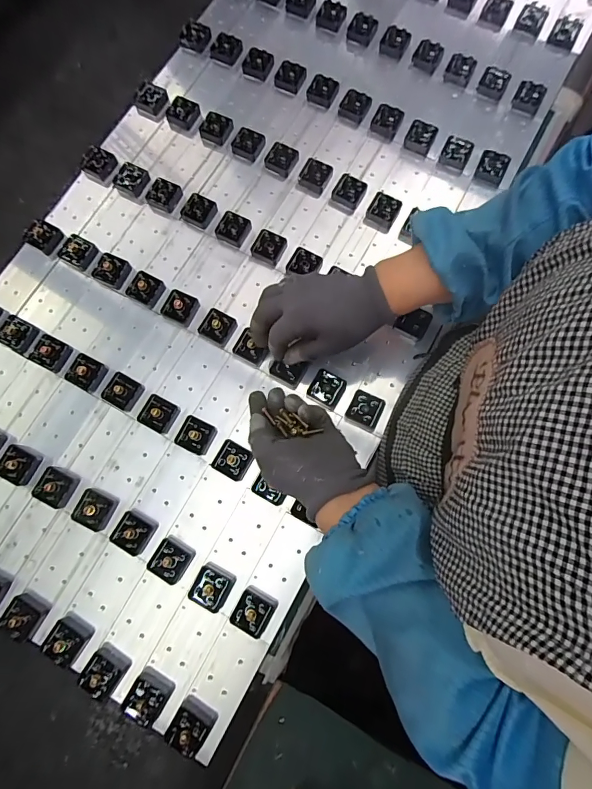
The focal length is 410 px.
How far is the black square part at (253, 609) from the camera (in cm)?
41.0
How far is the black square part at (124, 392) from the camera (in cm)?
46.6
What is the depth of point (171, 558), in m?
0.414
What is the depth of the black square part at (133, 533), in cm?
43.2
